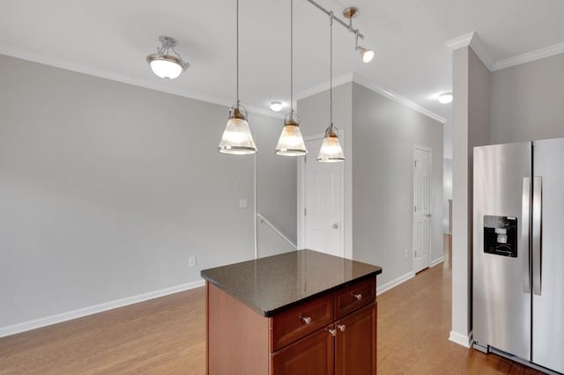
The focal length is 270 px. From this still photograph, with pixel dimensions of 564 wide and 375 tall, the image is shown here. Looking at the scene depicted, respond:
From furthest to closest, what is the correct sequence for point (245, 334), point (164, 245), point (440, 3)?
1. point (164, 245)
2. point (440, 3)
3. point (245, 334)

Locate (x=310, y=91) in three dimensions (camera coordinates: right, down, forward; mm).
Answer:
(396, -1336, 3689)

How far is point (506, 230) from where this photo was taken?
2141mm

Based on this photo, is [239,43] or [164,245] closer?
[239,43]

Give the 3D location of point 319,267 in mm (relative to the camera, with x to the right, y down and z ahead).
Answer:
(248, 528, 1766)

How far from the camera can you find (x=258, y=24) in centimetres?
223

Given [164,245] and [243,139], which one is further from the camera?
[164,245]

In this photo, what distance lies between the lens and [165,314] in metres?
3.00

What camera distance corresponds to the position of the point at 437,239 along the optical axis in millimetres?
5059

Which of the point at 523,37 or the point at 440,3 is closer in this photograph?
the point at 440,3

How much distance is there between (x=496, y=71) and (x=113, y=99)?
4.37 meters

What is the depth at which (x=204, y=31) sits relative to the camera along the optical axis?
2328 millimetres

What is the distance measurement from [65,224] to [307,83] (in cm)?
326

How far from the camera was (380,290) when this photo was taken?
3582 millimetres

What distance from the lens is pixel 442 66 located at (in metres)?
2.96

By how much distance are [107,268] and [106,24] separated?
8.30 feet

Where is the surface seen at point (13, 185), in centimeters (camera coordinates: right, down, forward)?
(-261, -2, 260)

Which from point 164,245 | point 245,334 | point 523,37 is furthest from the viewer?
point 164,245

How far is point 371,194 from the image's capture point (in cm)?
350

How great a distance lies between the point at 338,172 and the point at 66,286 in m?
3.31

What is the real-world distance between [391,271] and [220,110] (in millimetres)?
3463

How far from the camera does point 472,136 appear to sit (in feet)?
8.26

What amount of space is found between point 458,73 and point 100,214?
13.2ft
